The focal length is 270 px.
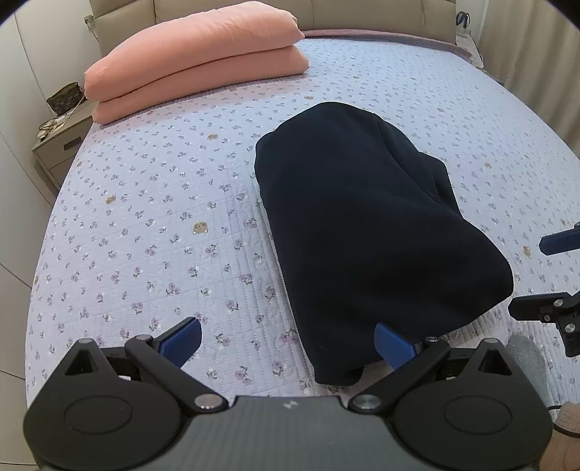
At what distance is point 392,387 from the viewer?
0.208ft

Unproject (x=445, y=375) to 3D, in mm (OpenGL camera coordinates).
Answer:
(58, -46, -80)

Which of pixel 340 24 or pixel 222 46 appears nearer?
pixel 222 46

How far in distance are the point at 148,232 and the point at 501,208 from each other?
0.498m

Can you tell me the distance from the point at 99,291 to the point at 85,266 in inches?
2.17

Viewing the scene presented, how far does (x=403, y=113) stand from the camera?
441 mm

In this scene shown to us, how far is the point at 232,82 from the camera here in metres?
0.537

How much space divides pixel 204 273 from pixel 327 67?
62.4 centimetres

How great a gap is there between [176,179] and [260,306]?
9.30 inches

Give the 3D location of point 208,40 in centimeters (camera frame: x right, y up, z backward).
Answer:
(-17.9, 46.9, -44.0)

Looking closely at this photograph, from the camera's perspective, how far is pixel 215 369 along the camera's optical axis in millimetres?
223

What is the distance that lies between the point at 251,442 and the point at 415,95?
2.245 feet

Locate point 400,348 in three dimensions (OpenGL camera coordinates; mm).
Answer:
(46, -41, -101)

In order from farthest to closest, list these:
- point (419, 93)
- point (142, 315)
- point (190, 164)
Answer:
point (419, 93)
point (190, 164)
point (142, 315)

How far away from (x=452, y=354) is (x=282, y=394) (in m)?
0.167

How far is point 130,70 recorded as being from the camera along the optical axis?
431 millimetres

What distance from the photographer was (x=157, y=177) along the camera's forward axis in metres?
0.368

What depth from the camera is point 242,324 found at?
0.245 m

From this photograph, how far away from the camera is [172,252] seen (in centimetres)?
29.1

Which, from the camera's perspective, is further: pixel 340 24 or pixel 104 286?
pixel 340 24

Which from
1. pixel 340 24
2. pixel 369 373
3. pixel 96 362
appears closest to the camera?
pixel 96 362

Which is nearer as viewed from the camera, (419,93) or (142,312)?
(142,312)

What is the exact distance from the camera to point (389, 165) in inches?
8.23
